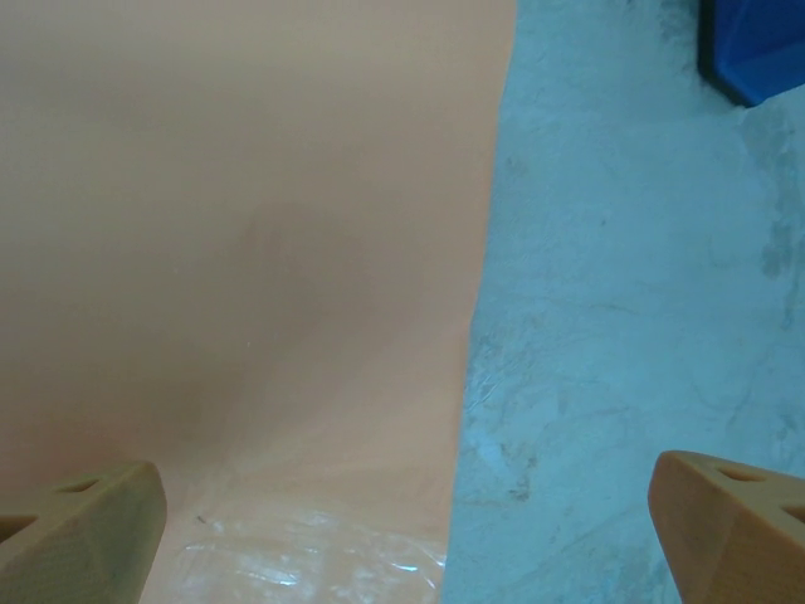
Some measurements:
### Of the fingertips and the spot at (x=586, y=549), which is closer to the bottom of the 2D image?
the spot at (x=586, y=549)

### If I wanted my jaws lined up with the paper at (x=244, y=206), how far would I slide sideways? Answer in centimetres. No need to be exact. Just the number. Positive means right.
-4

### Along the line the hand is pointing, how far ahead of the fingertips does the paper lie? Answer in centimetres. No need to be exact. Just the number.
4

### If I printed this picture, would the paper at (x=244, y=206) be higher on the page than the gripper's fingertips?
yes

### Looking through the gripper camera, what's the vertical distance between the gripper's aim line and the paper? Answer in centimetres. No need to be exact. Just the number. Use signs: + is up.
4

